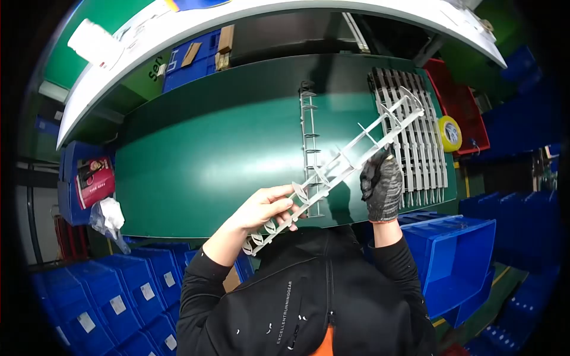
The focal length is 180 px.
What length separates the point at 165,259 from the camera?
100.4cm

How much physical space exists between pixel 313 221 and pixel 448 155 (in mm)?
556

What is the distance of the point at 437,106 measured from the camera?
0.490m

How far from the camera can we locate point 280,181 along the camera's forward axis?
0.528 metres

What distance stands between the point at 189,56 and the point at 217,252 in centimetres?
90.6

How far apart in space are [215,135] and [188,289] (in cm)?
49.0

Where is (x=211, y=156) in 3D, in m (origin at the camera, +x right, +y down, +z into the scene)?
(-0.281, -0.088, 0.563)

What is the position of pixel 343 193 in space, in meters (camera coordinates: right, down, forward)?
(0.145, 0.032, 0.527)

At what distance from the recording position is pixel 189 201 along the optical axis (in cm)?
53.9

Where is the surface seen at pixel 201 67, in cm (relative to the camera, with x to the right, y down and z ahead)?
(-43.1, -52.9, 63.0)

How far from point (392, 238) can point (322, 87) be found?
0.499 meters

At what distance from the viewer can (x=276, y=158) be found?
0.545m

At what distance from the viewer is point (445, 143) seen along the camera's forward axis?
472 mm

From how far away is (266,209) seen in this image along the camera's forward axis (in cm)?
30.6

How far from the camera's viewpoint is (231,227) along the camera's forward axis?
1.025 feet

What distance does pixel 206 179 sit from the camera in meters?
0.544

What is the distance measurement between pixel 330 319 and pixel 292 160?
434 mm

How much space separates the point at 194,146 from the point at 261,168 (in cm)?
26.9
